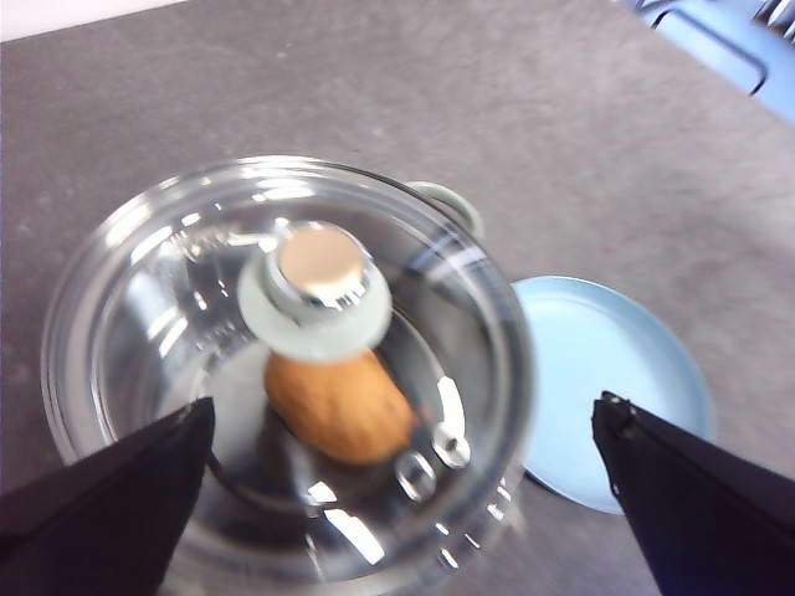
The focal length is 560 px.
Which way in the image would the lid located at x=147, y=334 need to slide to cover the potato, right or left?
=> Right
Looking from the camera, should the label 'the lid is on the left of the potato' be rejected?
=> No
